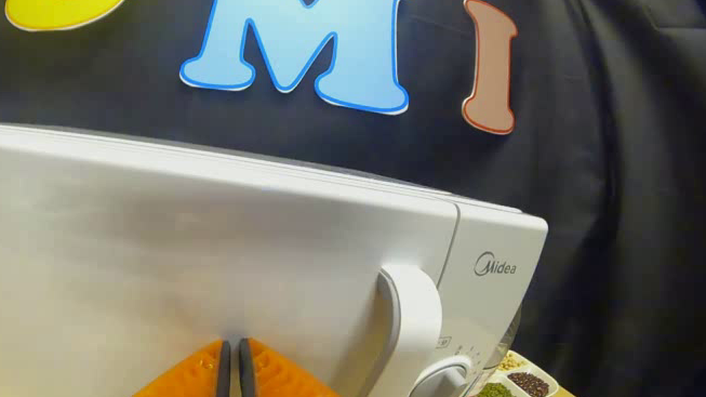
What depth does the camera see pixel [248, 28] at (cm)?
45.1 centimeters.

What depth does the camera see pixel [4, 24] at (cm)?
Estimated at 30.7 centimeters.

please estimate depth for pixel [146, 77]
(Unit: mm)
It's about 418 millimeters away.

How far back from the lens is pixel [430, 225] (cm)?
14.9 centimeters, roughly.

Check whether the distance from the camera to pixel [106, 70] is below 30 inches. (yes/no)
Yes.

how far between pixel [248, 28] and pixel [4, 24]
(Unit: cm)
Estimated: 44.7 centimeters.

